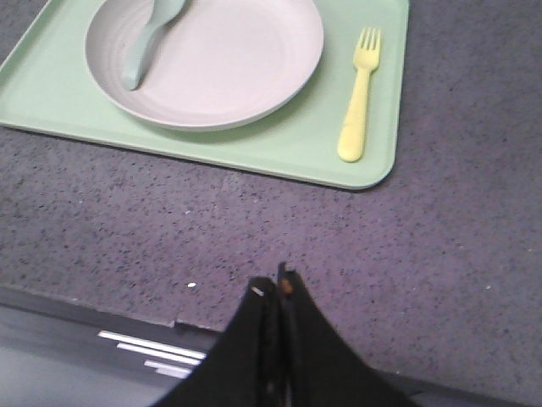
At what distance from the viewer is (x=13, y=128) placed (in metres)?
0.380

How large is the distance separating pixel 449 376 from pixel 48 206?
32.4cm

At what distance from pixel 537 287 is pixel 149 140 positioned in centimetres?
33.1

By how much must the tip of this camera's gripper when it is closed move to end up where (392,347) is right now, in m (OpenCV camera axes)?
(0.082, 0.073, 0.172)

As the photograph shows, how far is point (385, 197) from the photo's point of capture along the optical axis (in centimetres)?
34.7

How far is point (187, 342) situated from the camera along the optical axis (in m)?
0.329

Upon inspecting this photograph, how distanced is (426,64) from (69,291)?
38.2 centimetres

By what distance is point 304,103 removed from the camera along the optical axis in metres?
0.395

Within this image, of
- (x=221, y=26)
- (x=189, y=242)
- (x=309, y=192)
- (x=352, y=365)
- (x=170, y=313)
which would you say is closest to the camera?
(x=352, y=365)

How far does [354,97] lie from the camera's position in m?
0.389

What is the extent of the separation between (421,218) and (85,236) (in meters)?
0.267

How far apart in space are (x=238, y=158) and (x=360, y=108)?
121 mm

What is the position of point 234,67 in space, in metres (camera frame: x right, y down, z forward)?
(-0.034, -0.125, 0.415)

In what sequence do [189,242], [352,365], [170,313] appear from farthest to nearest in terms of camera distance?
[189,242]
[170,313]
[352,365]

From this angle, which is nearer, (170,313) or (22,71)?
(170,313)

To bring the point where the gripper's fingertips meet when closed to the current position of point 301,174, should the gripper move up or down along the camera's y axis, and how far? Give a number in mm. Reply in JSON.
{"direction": "up", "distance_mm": 48}

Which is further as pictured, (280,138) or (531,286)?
(280,138)

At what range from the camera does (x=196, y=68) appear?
1.360ft

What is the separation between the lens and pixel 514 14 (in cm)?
45.9

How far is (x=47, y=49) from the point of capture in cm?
42.6

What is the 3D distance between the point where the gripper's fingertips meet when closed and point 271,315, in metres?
0.026

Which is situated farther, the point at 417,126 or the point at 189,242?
the point at 417,126

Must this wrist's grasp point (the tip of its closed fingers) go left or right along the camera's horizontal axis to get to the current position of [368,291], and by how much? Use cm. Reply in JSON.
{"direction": "right", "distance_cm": 7.1}

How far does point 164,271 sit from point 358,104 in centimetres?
22.4

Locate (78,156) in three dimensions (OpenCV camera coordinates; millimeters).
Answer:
(-166, -32, 366)

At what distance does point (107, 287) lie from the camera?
0.309 m

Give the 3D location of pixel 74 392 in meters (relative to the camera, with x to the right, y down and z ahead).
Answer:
(-0.503, 0.513, 1.089)
